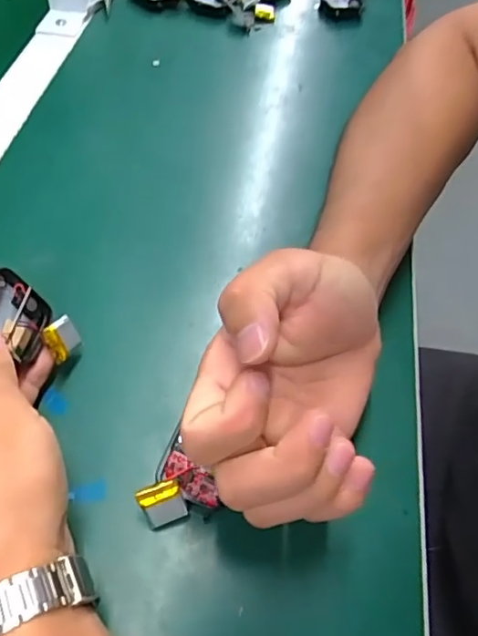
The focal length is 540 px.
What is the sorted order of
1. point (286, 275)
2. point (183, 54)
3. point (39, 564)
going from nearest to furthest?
point (39, 564), point (286, 275), point (183, 54)

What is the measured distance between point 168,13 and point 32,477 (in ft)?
1.522

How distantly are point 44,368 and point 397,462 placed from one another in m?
0.188

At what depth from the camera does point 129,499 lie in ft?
0.851

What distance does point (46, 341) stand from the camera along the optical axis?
0.278m

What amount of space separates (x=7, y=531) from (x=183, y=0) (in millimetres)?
502

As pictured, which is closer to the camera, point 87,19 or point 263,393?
point 263,393

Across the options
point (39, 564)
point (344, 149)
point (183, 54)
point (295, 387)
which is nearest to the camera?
point (39, 564)

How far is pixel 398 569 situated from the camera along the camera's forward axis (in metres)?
0.251

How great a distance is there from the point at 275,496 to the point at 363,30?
0.481 meters

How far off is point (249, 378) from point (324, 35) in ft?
1.409

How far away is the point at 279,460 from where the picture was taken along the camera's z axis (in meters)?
0.193

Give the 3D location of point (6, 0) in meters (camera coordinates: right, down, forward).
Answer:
(-0.242, -0.332, 0.551)

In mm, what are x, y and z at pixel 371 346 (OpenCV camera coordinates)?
(64, 14, 260)

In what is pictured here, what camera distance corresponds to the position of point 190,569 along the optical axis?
246 mm

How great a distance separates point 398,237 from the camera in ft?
0.982

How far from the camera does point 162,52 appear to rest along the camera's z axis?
1.523 ft

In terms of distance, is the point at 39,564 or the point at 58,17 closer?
the point at 39,564

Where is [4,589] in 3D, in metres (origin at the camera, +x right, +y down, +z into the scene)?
(-0.078, 0.091, 0.179)

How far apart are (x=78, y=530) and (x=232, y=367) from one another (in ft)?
0.366

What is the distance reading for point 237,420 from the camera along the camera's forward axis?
0.198 metres

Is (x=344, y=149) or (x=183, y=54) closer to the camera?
(x=344, y=149)

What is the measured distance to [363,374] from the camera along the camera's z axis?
26.1cm
